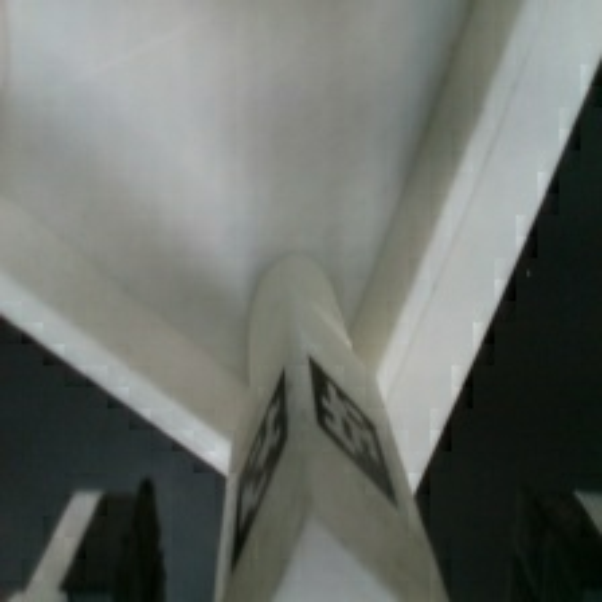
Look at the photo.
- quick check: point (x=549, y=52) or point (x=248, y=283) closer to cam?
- Point (x=549, y=52)
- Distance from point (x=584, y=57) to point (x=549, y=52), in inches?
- 0.4 in
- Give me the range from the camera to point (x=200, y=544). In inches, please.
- 6.7 in
